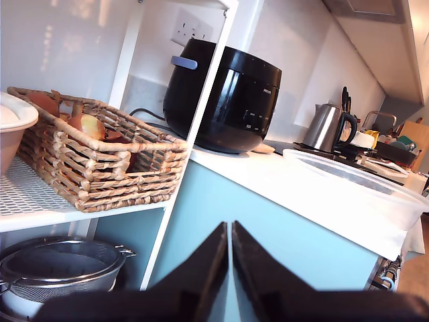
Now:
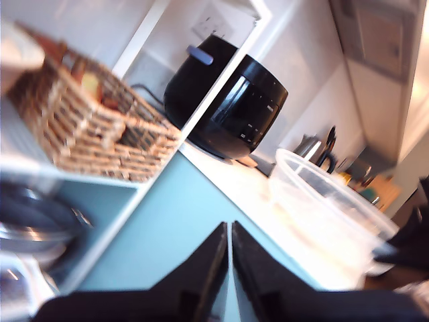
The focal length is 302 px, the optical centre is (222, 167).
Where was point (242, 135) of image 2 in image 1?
[248, 126]
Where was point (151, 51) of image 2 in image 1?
[139, 74]
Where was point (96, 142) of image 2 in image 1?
[109, 176]
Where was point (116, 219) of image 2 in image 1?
[153, 241]
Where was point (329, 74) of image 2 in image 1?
[323, 36]
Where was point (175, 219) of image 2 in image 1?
[207, 225]
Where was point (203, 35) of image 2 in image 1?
[183, 42]
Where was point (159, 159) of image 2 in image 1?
[174, 173]
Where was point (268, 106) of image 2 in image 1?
[264, 89]
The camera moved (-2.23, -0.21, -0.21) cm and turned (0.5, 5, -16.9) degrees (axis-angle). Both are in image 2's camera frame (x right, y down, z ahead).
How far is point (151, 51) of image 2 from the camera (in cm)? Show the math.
In image 1: (139, 74)
Lens distortion: small
With the camera's turn undone = (139, 74) rotated by (-0.5, -5, 16.9) degrees = (142, 50)
Disparity in x = 142 - 151 = -9 px, too small to triangulate
Estimated depth ≈ 77.2 cm
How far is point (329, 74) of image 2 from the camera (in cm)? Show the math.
In image 1: (323, 36)
Lens distortion: small
With the camera's turn undone = (323, 36) rotated by (-0.5, -5, 16.9) degrees = (326, 73)
Disparity in x = 326 - 329 = -3 px, too small to triangulate
Estimated depth ≈ 184.4 cm
